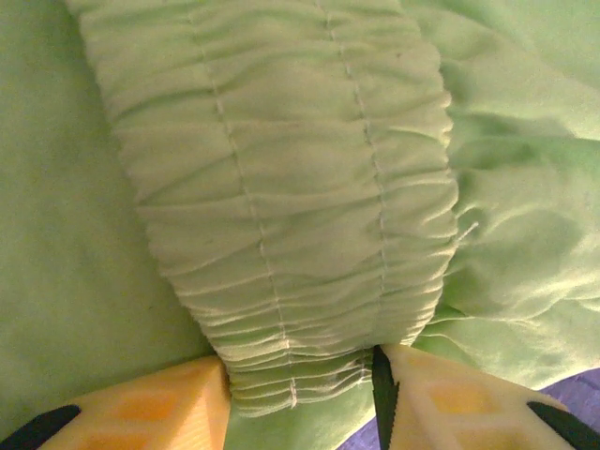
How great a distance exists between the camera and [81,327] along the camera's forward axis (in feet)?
0.269

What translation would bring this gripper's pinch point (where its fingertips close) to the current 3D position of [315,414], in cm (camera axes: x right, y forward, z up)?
(0.5, 1.3, -2.0)

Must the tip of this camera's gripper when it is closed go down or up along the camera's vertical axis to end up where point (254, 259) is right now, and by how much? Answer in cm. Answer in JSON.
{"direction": "up", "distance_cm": 2.8}

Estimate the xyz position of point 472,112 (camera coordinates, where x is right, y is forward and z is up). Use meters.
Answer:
(0.048, 0.098, 0.030)

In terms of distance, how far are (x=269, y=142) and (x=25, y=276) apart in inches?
2.33

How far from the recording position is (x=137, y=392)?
71mm

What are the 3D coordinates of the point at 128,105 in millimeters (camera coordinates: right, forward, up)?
(-28, 61, 20)

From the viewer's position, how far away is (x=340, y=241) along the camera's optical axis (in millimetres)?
72

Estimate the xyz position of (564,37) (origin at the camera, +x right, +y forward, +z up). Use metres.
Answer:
(0.081, 0.109, 0.056)

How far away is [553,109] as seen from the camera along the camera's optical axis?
0.106 metres

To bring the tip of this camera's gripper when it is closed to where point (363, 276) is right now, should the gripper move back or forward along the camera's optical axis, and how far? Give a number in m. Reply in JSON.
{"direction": "back", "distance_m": 0.018}

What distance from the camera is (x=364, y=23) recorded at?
6.8cm

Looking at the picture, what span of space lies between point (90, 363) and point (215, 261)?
4.3cm

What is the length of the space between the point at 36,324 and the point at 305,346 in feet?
0.192

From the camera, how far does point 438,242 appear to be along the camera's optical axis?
0.077 m

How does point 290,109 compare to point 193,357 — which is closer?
point 290,109

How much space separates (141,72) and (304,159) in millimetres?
31

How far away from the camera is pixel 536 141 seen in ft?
0.352

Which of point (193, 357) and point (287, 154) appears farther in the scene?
point (193, 357)

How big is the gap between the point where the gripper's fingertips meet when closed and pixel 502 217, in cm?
6.9

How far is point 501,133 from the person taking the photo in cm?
10.4

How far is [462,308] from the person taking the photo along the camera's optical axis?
0.108 meters

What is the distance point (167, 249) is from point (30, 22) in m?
0.050

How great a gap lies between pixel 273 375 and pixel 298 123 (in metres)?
0.057
